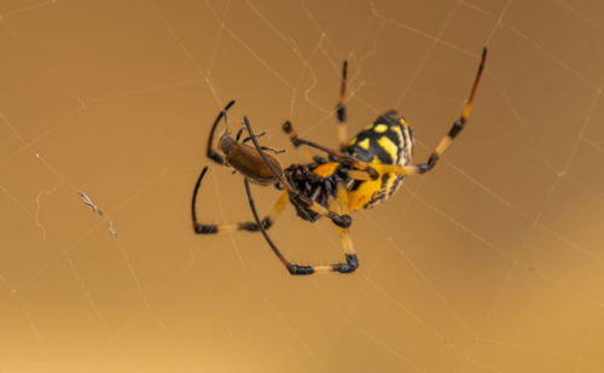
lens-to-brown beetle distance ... 110 mm.
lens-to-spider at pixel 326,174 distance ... 132 mm.
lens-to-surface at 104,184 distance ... 150 mm.
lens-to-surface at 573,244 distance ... 178 mm.
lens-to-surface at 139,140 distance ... 154 mm.
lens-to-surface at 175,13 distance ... 152 mm.
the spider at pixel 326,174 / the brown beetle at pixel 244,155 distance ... 25 mm.
